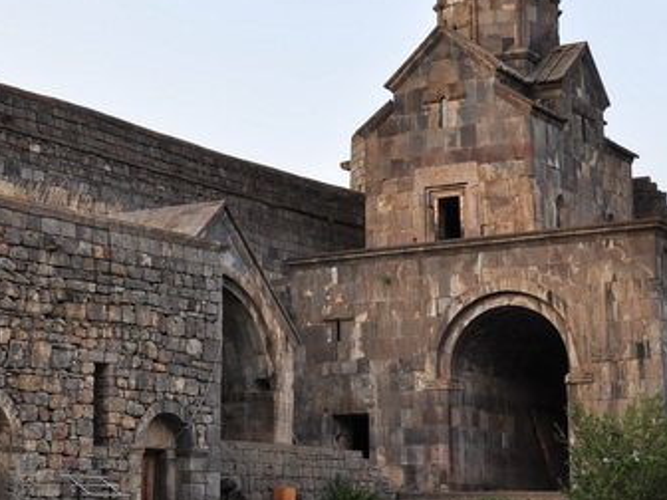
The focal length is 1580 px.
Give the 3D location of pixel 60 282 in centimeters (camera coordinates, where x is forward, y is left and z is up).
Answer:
(1750, 305, -37)

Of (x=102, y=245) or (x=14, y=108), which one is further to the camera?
(x=14, y=108)

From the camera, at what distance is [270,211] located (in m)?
28.9

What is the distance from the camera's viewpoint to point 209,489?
19.3m

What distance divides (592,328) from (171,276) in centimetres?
772

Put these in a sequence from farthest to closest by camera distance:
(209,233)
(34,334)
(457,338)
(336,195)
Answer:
(336,195)
(457,338)
(209,233)
(34,334)

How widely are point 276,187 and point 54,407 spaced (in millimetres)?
12459

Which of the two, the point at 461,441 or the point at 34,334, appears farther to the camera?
the point at 461,441

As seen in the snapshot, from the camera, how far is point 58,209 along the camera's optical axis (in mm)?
17603

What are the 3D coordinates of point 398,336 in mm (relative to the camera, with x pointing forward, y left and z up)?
(26007, -1049, -1409)

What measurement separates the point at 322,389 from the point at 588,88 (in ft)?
26.8

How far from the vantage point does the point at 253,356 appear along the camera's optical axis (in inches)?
959

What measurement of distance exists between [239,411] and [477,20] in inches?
382

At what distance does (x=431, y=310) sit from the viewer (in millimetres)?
25730

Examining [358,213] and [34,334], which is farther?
[358,213]

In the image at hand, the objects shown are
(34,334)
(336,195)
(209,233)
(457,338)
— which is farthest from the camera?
(336,195)

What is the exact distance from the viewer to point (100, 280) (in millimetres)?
18039

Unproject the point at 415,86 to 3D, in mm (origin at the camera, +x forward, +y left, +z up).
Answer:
(29258, -1522, 3030)

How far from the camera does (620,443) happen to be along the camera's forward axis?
20205 millimetres

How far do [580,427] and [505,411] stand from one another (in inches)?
235

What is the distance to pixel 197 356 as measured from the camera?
19.4 meters

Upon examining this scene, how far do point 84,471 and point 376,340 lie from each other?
937 cm

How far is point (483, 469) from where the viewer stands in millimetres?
25854
